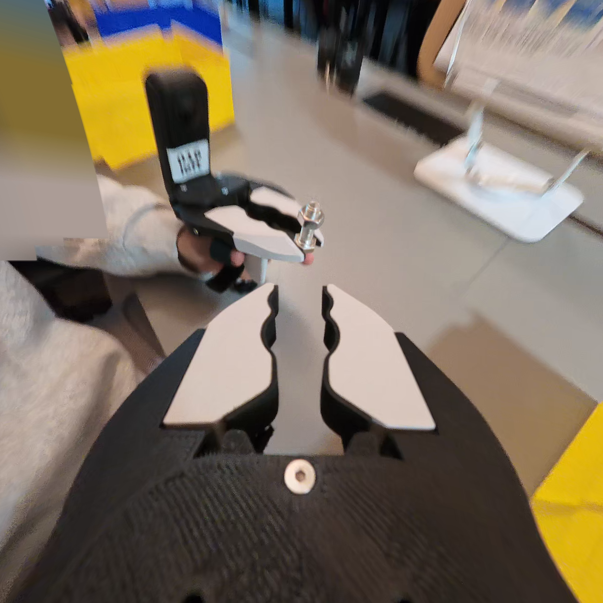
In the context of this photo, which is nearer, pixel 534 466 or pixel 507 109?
pixel 534 466

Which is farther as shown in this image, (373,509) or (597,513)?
(597,513)

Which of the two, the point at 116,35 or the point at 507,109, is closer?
the point at 507,109

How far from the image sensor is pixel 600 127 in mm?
249

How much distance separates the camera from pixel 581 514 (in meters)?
0.167

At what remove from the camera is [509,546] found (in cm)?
4.5

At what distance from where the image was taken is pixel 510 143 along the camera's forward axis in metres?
0.489

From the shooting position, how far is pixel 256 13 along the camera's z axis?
1.232m

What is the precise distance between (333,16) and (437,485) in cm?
297.3

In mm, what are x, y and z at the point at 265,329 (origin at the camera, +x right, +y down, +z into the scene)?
(-14, 11, 97)

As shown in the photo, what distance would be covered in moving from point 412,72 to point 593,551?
2469 mm

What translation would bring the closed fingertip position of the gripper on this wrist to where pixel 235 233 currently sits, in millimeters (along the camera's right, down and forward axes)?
(-50, -45, 48)

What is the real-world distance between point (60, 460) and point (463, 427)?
0.943ft

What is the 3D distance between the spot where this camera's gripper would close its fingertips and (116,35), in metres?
1.042

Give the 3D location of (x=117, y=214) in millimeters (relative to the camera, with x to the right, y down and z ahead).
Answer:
(-210, -100, 289)

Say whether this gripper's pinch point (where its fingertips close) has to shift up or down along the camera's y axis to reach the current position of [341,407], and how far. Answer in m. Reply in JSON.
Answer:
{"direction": "down", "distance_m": 0.036}

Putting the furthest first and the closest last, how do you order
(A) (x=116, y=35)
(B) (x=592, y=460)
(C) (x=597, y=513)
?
(A) (x=116, y=35)
(B) (x=592, y=460)
(C) (x=597, y=513)

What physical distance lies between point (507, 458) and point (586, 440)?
0.912 ft

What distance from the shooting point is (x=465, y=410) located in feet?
0.223

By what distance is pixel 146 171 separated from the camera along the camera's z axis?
45.2 centimetres

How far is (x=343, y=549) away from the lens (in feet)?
0.136

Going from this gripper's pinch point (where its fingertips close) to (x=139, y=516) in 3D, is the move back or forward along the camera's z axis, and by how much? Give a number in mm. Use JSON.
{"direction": "back", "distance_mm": 101}

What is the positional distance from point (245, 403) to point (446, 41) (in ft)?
1.552

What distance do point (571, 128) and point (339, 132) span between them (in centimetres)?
36.3

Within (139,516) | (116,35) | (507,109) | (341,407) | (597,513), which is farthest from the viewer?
(116,35)

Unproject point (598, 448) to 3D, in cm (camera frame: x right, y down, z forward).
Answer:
(24.1, 11.9, 20.5)

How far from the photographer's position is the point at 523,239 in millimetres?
364
